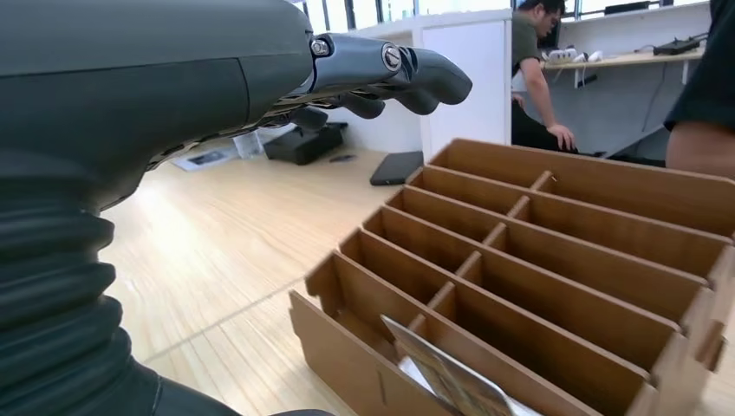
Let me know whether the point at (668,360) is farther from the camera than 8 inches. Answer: no
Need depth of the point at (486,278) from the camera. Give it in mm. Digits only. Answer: 216
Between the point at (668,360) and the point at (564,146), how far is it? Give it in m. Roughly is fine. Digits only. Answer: 1.54
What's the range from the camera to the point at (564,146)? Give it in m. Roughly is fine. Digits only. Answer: 1.49
